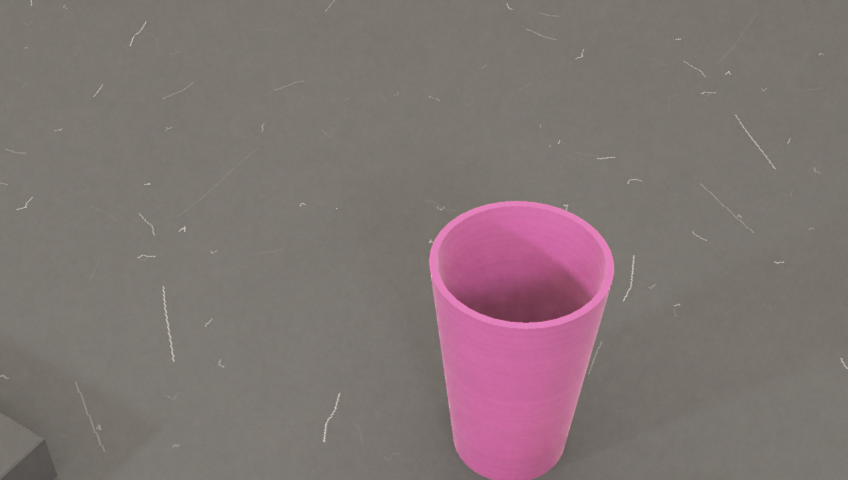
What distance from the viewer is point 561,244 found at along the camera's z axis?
502mm

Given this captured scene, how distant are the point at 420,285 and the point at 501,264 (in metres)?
0.110

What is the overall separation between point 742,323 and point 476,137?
196 millimetres

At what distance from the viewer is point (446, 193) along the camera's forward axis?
0.672 metres

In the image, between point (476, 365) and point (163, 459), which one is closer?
point (476, 365)

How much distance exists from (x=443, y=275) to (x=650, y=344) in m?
0.146

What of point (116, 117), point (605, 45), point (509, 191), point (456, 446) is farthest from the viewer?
point (605, 45)

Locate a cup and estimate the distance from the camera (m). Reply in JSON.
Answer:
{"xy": [516, 362], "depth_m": 0.463}

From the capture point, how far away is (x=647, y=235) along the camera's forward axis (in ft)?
2.118

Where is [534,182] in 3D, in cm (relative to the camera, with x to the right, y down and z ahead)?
(6.2, -3.2, 67.8)

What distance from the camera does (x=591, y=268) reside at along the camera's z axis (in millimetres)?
491

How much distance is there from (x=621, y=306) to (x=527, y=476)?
119mm

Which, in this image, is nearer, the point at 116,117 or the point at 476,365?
the point at 476,365

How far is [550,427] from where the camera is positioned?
1.651 feet

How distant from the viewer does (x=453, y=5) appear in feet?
2.671

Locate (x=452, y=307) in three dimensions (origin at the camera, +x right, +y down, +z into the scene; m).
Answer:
(0.011, 0.025, 0.458)

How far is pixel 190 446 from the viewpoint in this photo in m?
0.544

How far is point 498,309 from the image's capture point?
53.0 cm
